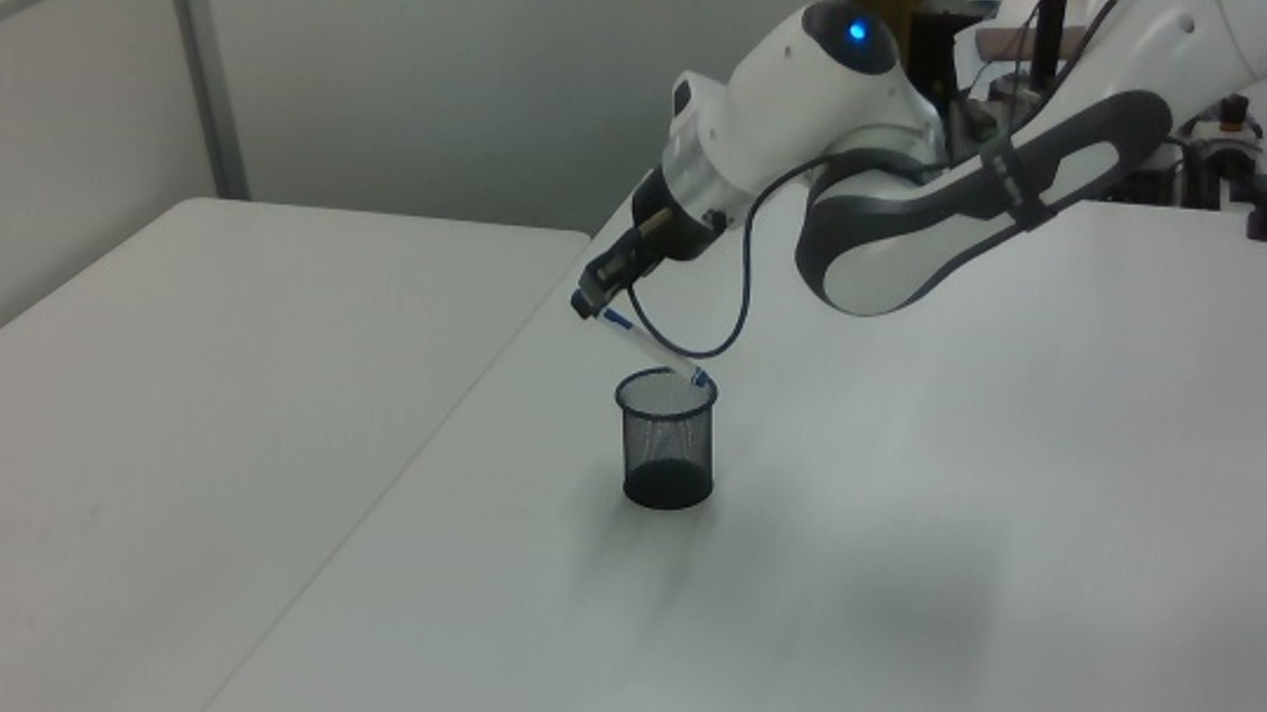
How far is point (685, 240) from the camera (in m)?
1.13
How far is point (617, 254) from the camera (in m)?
1.16
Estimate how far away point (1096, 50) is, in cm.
91.1
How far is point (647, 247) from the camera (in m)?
1.15
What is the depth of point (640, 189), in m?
1.14
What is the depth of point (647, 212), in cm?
112.8
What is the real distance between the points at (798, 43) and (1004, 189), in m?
0.17
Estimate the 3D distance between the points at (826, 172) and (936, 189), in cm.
9.6
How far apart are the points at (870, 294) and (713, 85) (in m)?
0.24
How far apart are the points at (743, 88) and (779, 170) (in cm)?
6.7
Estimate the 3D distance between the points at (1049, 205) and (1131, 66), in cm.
9.8
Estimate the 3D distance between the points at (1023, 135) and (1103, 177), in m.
0.06
